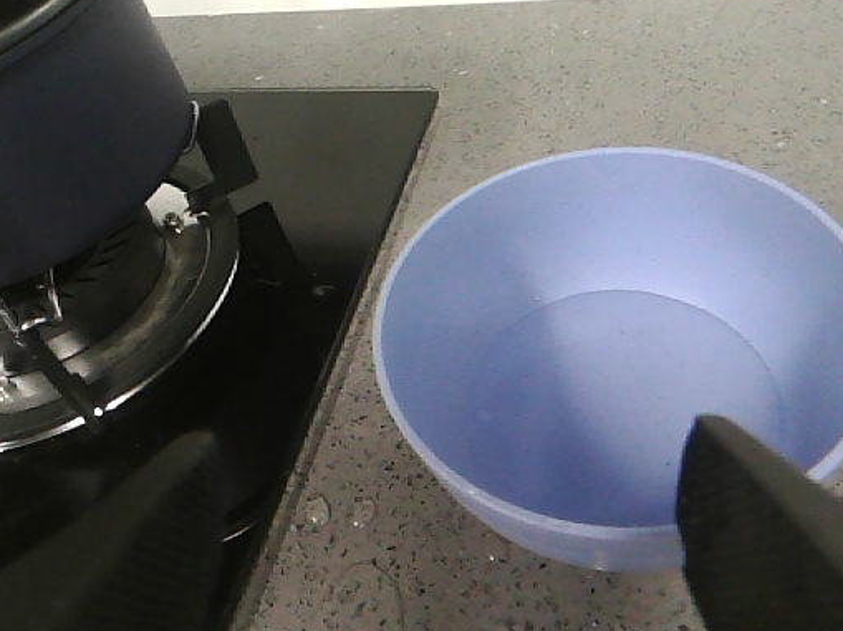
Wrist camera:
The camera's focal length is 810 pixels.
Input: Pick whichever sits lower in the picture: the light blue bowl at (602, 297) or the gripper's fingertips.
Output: The gripper's fingertips
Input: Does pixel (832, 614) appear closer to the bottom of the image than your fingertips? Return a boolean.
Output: True
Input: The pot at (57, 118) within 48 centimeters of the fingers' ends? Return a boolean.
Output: True
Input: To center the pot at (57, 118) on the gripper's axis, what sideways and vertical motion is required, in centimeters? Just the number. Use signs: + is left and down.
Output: 13.0, -2.1
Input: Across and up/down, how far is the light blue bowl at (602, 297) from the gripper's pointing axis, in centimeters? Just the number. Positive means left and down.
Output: -6.0, 5.4
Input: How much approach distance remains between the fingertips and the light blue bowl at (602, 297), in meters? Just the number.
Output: 0.195
